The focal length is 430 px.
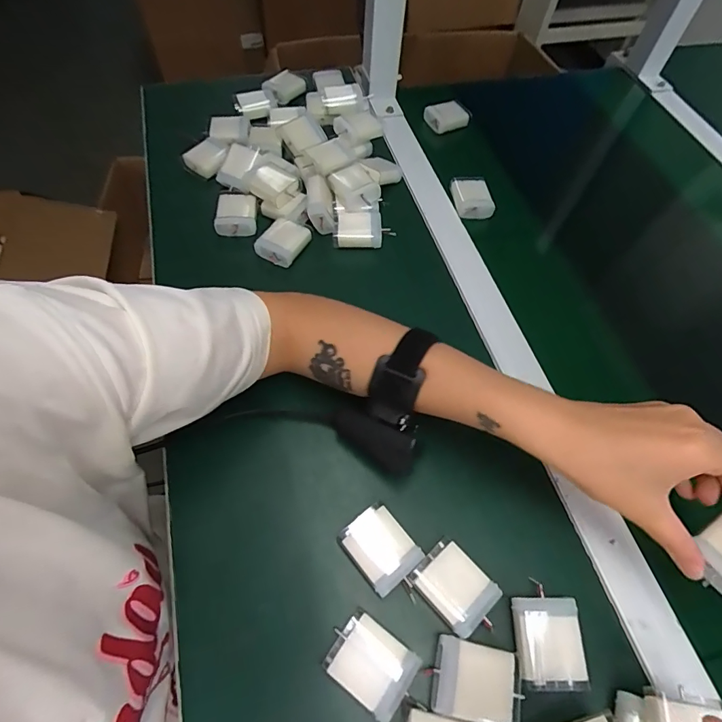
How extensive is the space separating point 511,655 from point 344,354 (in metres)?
0.23

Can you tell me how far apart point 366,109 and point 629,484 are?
514 mm

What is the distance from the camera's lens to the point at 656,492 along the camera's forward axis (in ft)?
0.83

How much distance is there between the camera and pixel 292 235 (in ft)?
1.47

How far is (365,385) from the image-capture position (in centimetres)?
31.9

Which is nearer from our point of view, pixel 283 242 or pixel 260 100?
pixel 283 242

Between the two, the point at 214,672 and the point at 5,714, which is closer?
the point at 5,714

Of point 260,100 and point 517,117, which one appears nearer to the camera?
point 260,100

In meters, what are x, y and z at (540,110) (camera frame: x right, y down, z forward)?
(0.309, -0.431, 0.740)

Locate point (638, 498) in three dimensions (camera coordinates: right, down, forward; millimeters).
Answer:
(165, 82, 257)

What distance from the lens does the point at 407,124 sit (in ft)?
1.97

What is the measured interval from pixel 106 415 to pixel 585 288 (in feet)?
8.04

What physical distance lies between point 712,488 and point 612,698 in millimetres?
151

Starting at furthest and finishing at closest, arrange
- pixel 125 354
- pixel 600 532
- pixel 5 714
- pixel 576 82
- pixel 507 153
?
pixel 507 153 → pixel 576 82 → pixel 600 532 → pixel 125 354 → pixel 5 714

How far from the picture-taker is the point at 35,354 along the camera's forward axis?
0.19 meters

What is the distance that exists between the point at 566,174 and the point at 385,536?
82.7 centimetres

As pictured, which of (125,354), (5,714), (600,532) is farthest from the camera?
(600,532)

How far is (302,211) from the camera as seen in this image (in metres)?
0.48

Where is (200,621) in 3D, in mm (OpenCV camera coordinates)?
(-109, 177, 298)

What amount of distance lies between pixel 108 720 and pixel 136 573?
0.217ft

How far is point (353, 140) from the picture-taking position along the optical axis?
20.64 inches

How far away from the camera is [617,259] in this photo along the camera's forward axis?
2.03 m

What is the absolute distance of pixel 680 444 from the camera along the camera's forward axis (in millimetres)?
244
